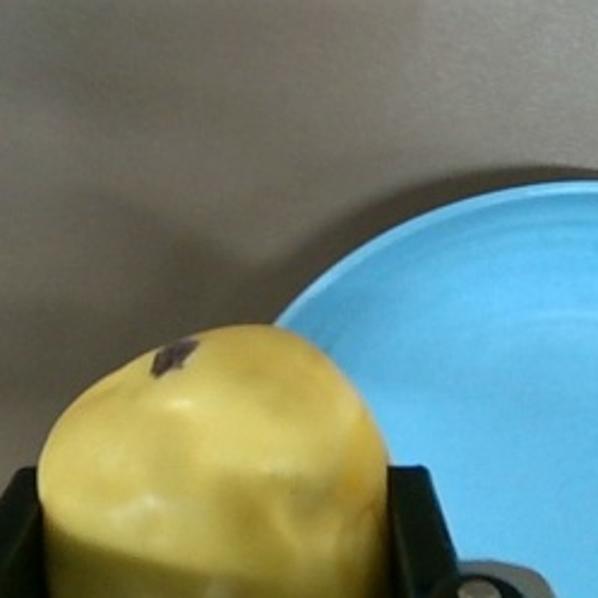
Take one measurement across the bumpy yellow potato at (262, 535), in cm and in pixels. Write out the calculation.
Real span ≈ 5.0 cm
Edge pixels: (46, 544), (384, 531)
Span in pixels = sqrt((384 - 46)^2 + (544 - 531)^2) = 338 px
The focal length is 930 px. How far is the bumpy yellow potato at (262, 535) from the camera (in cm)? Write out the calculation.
Distance from the camera = focal length * real span / span in pixels = 930 * 5.0 / 338 = 13.8 cm
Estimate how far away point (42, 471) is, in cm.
14.2
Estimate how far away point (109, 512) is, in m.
0.129
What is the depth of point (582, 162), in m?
0.242
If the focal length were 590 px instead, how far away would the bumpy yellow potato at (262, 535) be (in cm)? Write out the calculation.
Distance from the camera = focal length * real span / span in pixels = 590 * 5.0 / 338 = 8.7 cm
